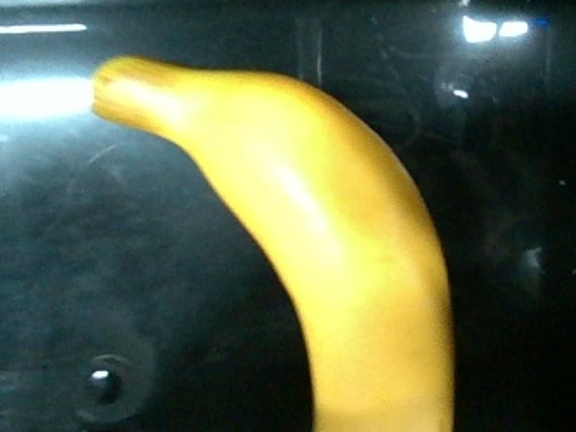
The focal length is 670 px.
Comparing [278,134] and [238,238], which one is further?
[238,238]

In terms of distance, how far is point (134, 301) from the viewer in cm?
18.9

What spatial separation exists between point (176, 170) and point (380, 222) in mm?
66

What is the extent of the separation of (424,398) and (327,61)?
0.089m

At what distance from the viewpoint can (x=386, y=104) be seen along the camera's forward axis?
17.6 cm

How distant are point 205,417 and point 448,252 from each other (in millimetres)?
82

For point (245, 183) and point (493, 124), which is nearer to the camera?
point (245, 183)

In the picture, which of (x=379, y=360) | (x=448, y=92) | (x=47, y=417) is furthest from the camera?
(x=47, y=417)

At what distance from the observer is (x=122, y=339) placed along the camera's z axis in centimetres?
19.1

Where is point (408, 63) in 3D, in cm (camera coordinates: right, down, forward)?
(3.2, -4.0, 17.4)

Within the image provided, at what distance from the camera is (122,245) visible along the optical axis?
0.187m

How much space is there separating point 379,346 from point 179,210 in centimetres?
7.1

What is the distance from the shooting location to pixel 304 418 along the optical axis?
0.189 metres

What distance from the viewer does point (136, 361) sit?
191 mm

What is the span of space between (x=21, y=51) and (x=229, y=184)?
7.1 cm

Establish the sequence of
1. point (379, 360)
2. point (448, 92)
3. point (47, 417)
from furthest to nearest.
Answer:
point (47, 417)
point (448, 92)
point (379, 360)

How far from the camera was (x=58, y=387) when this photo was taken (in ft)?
0.636

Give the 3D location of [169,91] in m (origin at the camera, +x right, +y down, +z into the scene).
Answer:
(-0.027, -0.029, 0.161)

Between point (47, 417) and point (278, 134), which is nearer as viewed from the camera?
point (278, 134)

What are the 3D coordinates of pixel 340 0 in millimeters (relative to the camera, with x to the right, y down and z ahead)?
(14, -55, 174)

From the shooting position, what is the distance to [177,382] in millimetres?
191

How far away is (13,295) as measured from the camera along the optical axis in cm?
19.1
